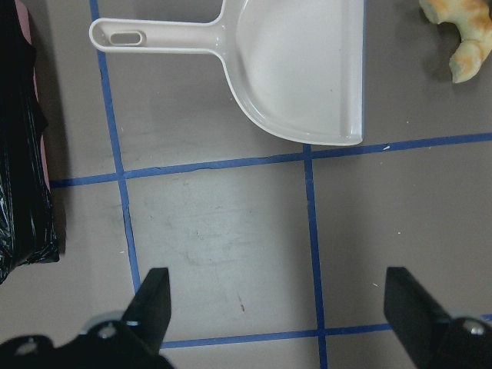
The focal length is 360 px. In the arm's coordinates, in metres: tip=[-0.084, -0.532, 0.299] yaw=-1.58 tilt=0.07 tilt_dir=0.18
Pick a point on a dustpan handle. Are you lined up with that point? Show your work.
Dustpan handle: pixel (111, 34)
Where the gripper would land: (270, 182)
Error right in the image ~ -0.155 m
Error up in the image ~ 0.160 m
Image right, in the arm's axes = (cos(yaw), sin(yaw)) = (cos(-1.58), sin(-1.58)) = (-0.009, -1.000)
Image up, in the arm's axes = (-sin(yaw), cos(yaw)) = (1.000, -0.009)
Move = error right * image right + error up * image up = -0.155 * (-0.009, -1.000) + 0.160 * (1.000, -0.009) = (0.161, 0.154) m
Target = tip + move = (-0.084, -0.532) + (0.161, 0.154) = (0.077, -0.378) m
Distance to move = sqrt(0.161**2 + 0.154**2) = 0.223 m
Lined up (within 0.02 m)? 0.223 >= 0.02, so no
